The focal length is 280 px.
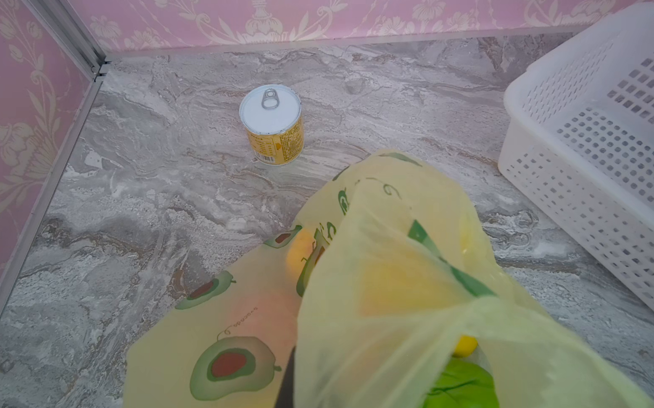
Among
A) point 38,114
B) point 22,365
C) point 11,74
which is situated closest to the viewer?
point 22,365

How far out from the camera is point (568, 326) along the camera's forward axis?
0.975 feet

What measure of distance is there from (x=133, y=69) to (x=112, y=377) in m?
0.43

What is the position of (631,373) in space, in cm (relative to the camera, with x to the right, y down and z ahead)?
(27.7, 14.5, 28.1)

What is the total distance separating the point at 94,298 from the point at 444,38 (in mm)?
606

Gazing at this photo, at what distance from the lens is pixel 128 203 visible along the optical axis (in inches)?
13.63

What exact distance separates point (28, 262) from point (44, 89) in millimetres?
272

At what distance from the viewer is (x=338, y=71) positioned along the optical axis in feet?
1.48

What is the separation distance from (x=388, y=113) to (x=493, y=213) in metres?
0.18

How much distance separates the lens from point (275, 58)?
0.46 meters

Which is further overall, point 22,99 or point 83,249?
point 22,99

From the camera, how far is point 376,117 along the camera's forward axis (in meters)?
0.41

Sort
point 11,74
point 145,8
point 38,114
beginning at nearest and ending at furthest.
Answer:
point 11,74, point 38,114, point 145,8

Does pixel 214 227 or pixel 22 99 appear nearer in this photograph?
pixel 214 227

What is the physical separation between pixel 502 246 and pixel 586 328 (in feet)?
0.32

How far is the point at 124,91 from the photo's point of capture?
431 millimetres

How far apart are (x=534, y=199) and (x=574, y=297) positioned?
0.331 ft

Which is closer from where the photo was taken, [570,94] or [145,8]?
[570,94]

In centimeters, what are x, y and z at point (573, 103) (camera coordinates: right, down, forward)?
(33.4, -12.8, 40.4)

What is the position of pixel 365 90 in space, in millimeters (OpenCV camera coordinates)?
(58, -163, 433)

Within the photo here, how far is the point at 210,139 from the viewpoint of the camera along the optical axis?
39.1cm

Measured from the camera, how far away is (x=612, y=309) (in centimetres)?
30.5

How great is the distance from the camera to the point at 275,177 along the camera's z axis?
14.41 inches
